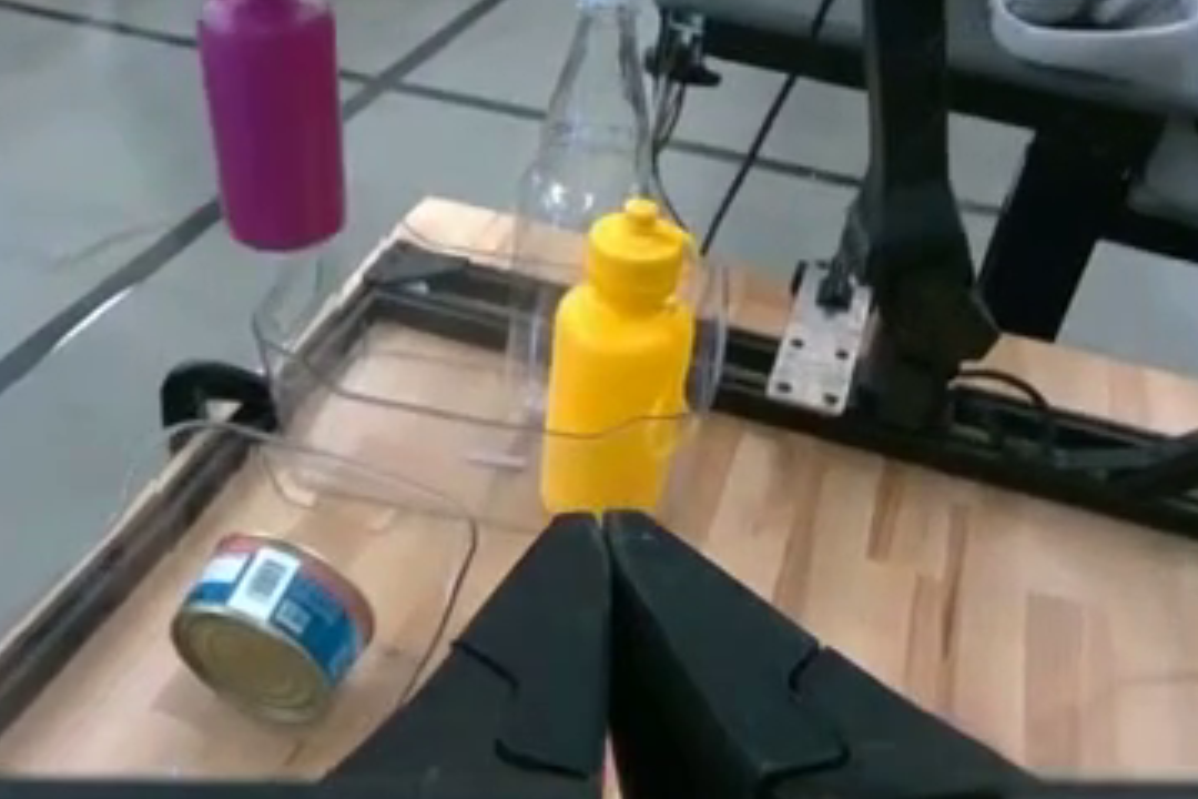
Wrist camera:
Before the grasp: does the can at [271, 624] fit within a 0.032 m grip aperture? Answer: No
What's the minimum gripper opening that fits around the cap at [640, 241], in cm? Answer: About 4.5 cm
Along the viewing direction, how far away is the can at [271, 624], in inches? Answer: About 17.9 in
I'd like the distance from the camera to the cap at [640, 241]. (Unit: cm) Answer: About 52.1 cm
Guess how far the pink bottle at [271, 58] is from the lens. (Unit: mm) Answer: About 544 mm
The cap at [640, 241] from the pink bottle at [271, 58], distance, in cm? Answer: About 20.8 cm
